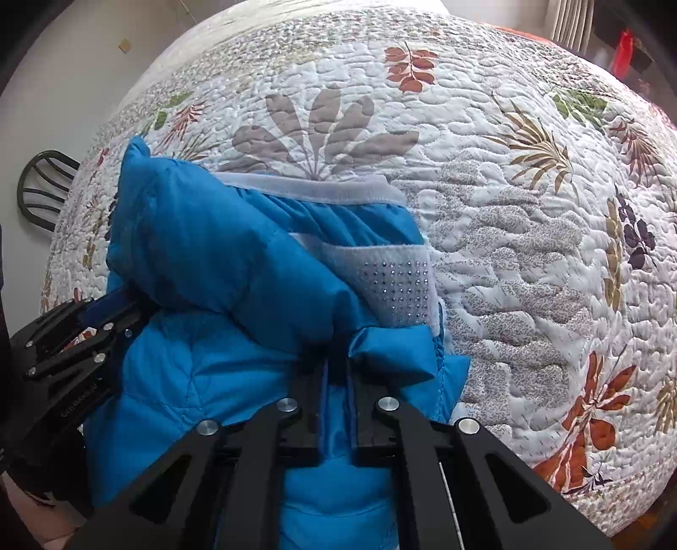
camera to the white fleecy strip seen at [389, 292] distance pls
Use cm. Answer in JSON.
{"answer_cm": 9.4}
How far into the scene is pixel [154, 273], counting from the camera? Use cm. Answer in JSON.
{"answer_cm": 9.5}
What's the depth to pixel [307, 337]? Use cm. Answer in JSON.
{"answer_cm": 9.7}
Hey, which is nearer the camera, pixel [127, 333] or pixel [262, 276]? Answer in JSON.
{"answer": "pixel [262, 276]"}
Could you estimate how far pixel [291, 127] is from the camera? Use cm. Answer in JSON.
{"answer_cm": 18.3}
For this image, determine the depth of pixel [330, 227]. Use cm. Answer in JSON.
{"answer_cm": 9.5}
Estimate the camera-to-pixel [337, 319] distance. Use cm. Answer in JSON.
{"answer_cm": 9.3}
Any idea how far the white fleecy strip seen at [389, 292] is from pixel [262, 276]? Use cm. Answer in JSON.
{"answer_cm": 4.6}
